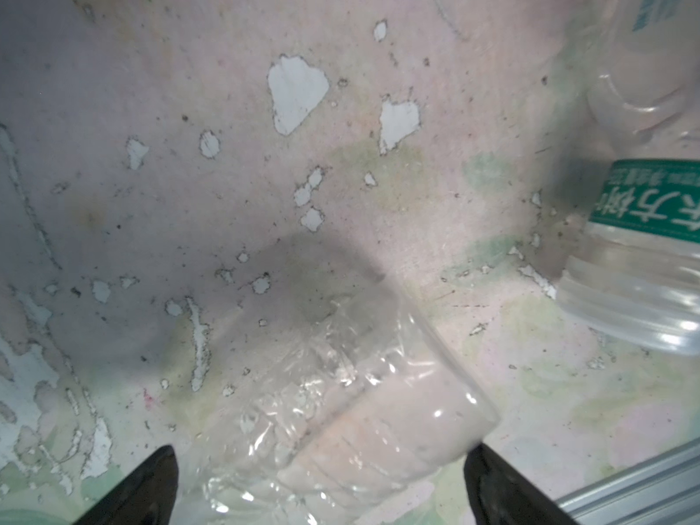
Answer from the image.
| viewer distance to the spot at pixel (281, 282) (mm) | 112 |
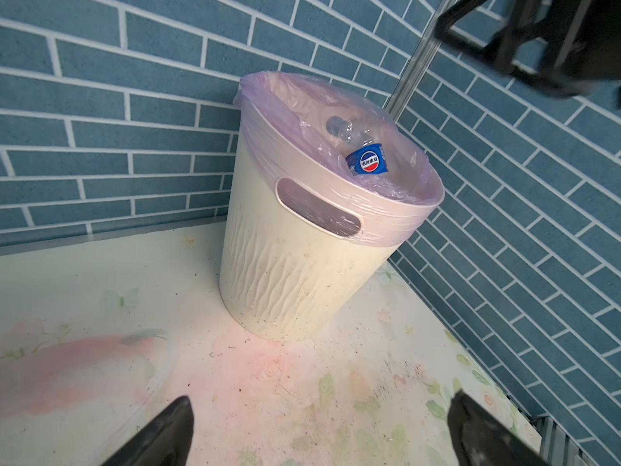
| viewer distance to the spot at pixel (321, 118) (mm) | 416 |
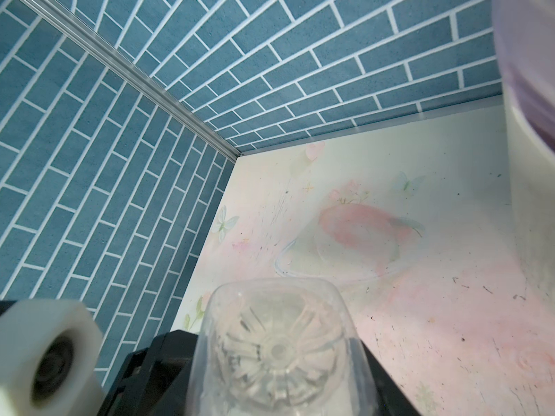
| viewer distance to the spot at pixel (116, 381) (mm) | 119 |
